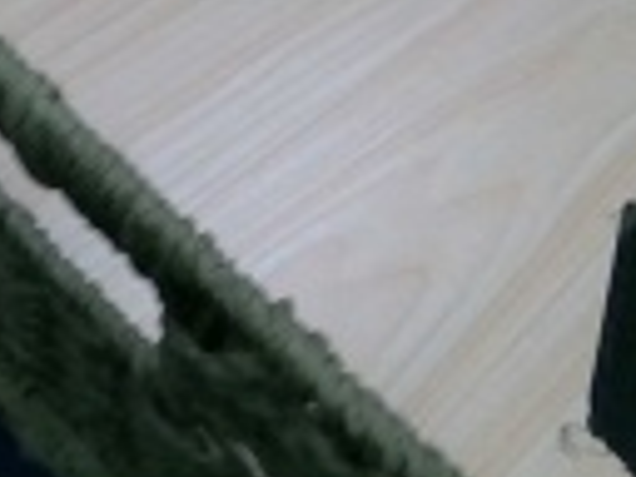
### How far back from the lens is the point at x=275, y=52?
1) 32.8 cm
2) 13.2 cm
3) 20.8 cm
1

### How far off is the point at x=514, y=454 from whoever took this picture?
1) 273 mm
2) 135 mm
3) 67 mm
1

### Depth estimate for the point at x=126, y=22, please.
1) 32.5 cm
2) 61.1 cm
1

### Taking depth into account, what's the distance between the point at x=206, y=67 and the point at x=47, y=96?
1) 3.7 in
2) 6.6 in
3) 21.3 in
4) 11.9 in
2

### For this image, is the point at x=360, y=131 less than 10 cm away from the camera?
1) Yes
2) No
2

